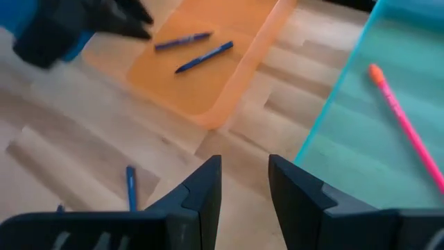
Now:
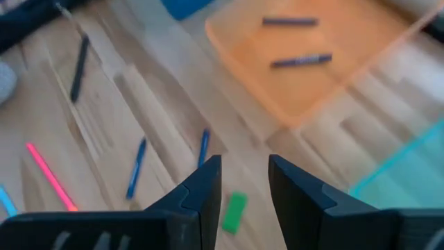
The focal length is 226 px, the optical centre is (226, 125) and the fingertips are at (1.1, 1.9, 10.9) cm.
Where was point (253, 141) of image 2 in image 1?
[183, 158]
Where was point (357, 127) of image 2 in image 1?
[282, 101]
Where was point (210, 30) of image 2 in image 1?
[92, 59]
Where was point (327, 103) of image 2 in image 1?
[245, 89]
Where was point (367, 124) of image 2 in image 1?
[289, 95]
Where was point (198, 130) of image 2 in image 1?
[119, 170]
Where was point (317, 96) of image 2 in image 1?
[232, 85]
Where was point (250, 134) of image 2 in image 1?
[177, 152]
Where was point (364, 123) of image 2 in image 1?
[287, 95]
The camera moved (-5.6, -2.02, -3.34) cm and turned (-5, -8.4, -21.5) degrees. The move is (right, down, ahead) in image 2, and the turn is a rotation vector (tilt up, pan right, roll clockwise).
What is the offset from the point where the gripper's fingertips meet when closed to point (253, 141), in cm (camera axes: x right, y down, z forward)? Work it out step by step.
Match in image 1: (183, 158)
Lens distortion: small
Without the rotation = (183, 158) rotated by (5, 8.4, 21.5) degrees = (211, 127)
Shift in x = 211 - 253 = -42 px
Pixels from centre = 211 - 226 = -15 px
Depth = (focal length × move right - pixels from centre × move ahead) / shift = (226 × (-5.6) - (-15) × (-3.34)) / (-42) = (-1265.6 - 50.1) / (-42) = -1315.7 / (-42) = 31.3 cm
Right of the camera = (x - centre x) × depth / focal length = (253 - 226) × 31.3 / 226 = 3.7 cm
Down from the camera = (y - centre y) × depth / focal length = (141 - 125) × 31.3 / 226 = 2.2 cm
From the fingertips = (right, down, depth) - fingertips = (3.7, 2.2, 31.3) - (1.1, 1.9, 10.9) = (2.6, 0.3, 20.4) cm
Would the fingertips close on that exact spot? no
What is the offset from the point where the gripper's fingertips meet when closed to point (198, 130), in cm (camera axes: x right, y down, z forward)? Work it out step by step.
Match in image 1: (119, 170)
Lens distortion: small
Without the rotation = (119, 170) rotated by (5, 8.4, 21.5) degrees = (152, 115)
Shift in x = 152 - 198 = -46 px
Pixels from centre = 152 - 226 = -74 px
Depth = (focal length × move right - pixels from centre × move ahead) / shift = (226 × (-5.6) - (-74) × (-3.34)) / (-46) = (-1265.6 - 247.16) / (-46) = -1512.76 / (-46) = 32.9 cm
Right of the camera = (x - centre x) × depth / focal length = (198 - 226) × 32.9 / 226 = -4.1 cm
Down from the camera = (y - centre y) × depth / focal length = (130 - 125) × 32.9 / 226 = 0.7 cm
From the fingertips = (right, down, depth) - fingertips = (-4.1, 0.7, 32.9) - (1.1, 1.9, 10.9) = (-5.2, -1.2, 22.0) cm
Would the fingertips close on that exact spot? no
